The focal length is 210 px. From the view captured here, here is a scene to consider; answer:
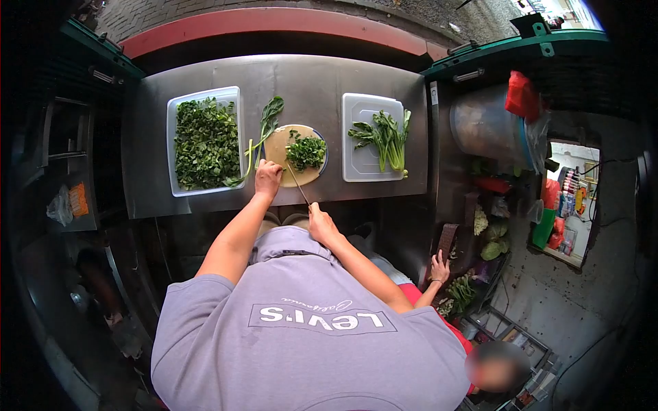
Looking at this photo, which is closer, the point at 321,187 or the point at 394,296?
the point at 394,296

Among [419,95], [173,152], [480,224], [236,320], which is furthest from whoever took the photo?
[480,224]

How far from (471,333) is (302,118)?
1.758m

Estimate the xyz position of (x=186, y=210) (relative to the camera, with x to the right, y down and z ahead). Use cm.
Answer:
(-109.7, 4.2, 132.5)

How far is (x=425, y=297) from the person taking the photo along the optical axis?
783 millimetres

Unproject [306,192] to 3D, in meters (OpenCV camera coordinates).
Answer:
(-0.094, -0.047, 0.823)

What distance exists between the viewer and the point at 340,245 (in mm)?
577

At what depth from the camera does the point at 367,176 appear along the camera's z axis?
0.836 metres

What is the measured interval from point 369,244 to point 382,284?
4.183ft

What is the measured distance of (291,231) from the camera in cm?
61.9

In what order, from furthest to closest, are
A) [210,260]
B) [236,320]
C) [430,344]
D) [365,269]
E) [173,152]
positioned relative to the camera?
1. [173,152]
2. [365,269]
3. [210,260]
4. [430,344]
5. [236,320]

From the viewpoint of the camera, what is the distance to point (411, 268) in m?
1.139

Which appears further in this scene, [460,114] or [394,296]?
[460,114]

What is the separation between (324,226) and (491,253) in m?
1.157

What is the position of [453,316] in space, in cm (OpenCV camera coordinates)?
(90.3, 82.6, 120.1)

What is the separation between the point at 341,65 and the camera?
70.0 cm

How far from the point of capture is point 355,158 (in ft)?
2.645

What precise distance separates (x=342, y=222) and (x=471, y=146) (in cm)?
109.1

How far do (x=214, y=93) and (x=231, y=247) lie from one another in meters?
0.580

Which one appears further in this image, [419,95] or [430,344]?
[419,95]

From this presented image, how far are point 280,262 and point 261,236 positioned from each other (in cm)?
19.6

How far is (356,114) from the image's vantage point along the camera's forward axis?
76.5cm

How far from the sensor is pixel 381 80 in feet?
2.529
